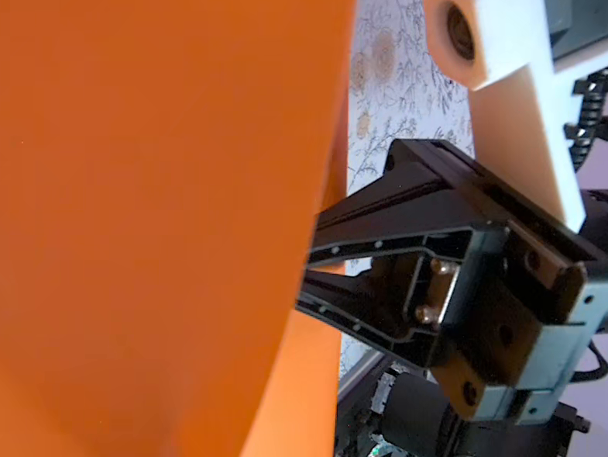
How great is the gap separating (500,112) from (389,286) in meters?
0.07

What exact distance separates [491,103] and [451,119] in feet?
1.31

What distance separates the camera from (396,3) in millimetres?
443

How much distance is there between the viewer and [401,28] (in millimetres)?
458

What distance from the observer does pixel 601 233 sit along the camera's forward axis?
0.733 feet

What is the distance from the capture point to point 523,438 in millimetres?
442

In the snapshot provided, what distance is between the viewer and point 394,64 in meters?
0.46

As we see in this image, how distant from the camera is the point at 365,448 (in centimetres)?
50.4

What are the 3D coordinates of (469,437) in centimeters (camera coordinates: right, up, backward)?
(12.3, -15.3, -45.8)

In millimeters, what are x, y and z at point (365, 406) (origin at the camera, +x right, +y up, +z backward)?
(49, -150, -503)

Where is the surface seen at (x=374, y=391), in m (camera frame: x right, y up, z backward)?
(0.058, -0.140, -0.515)

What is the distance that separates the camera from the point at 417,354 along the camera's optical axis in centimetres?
22.3

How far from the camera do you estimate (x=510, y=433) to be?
0.45 metres

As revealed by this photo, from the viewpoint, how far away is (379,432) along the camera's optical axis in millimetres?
517
